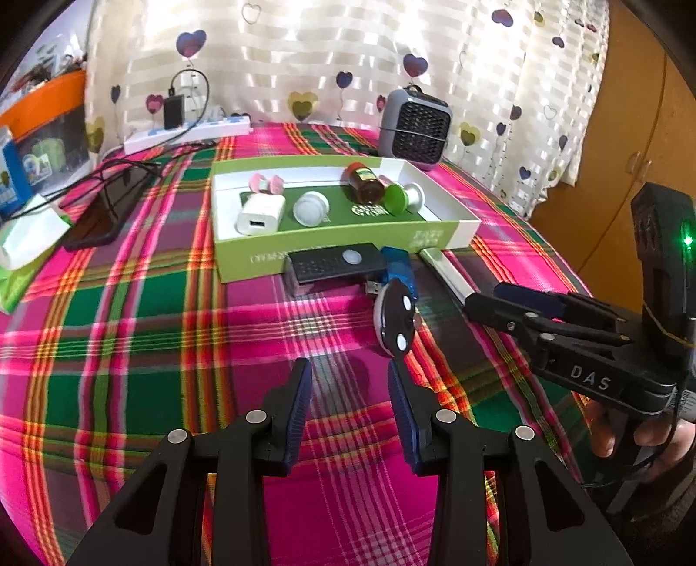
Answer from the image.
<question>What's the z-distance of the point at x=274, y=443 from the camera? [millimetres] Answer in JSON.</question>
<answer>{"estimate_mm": 69}</answer>
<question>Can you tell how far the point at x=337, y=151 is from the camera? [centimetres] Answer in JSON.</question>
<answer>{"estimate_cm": 39}</answer>
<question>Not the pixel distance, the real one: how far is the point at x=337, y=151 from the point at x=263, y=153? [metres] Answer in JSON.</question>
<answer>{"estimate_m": 0.12}</answer>
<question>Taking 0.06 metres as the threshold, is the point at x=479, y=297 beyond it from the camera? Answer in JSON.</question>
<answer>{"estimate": true}</answer>
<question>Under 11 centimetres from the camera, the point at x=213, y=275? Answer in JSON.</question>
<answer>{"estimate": false}</answer>
